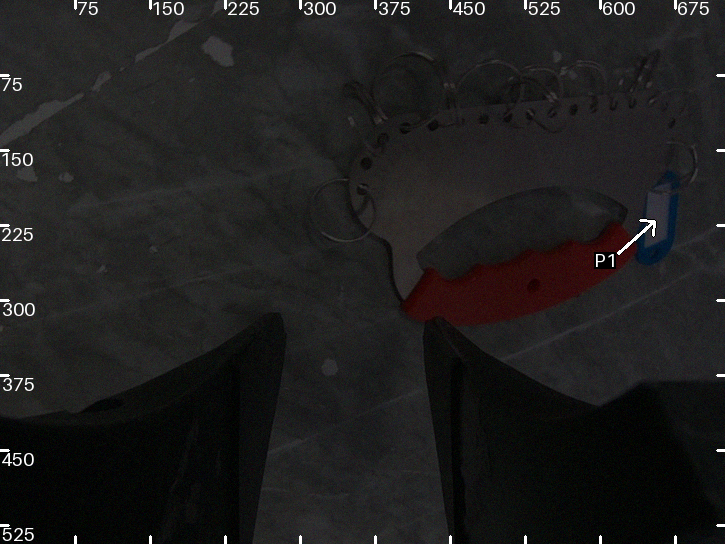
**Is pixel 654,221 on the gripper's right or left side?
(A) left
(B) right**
(B) right

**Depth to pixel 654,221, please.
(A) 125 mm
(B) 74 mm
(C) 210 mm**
(C) 210 mm

